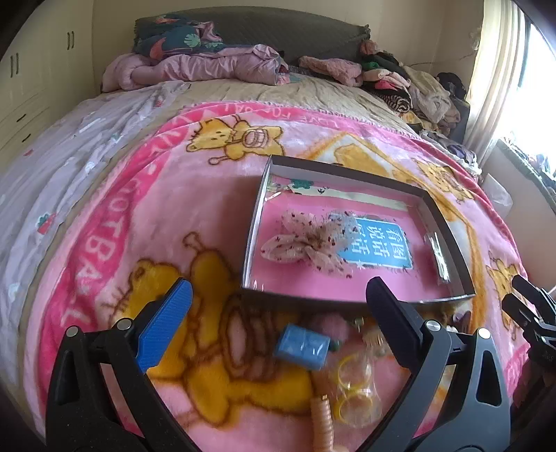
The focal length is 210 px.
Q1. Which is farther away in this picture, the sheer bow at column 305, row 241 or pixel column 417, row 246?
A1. Pixel column 417, row 246

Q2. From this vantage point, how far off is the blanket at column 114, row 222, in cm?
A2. 23.6 centimeters

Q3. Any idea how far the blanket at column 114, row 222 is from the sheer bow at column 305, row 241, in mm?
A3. 260 millimeters

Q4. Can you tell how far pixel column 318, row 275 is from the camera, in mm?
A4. 228 millimeters

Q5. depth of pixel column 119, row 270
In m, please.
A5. 0.202 meters

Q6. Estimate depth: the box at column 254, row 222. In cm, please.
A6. 23.7 centimeters

